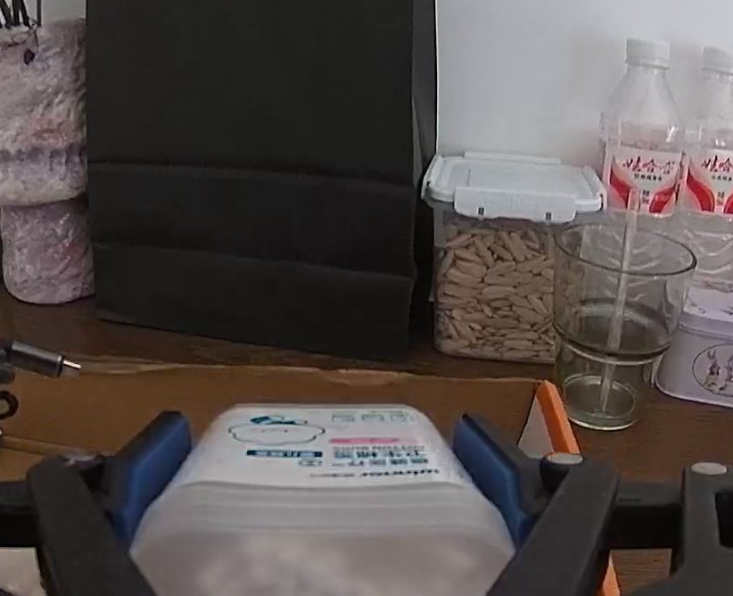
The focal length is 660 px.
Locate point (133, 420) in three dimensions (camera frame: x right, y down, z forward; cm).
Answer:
(-12.1, 6.5, 32.9)

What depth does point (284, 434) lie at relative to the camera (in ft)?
0.379

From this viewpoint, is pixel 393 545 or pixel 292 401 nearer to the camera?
pixel 393 545

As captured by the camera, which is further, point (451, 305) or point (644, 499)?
point (451, 305)

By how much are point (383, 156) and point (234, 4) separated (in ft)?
0.469

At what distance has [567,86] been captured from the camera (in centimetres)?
47.8

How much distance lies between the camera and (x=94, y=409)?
0.328 m

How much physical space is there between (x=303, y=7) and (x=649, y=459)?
0.347 metres

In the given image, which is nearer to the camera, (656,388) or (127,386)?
(127,386)

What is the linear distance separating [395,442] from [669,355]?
35.3cm

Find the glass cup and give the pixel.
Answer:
(621, 328)

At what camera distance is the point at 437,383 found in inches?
12.01

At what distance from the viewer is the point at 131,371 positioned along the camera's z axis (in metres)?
0.315

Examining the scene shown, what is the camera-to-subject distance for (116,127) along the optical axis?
454 mm

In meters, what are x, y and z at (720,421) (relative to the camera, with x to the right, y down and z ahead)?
(0.232, 0.082, 0.385)

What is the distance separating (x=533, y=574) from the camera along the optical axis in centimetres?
6.7

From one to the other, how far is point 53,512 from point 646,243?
399mm

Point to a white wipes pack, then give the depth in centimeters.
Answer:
(332, 472), 10.5 centimeters

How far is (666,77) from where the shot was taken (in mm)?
434
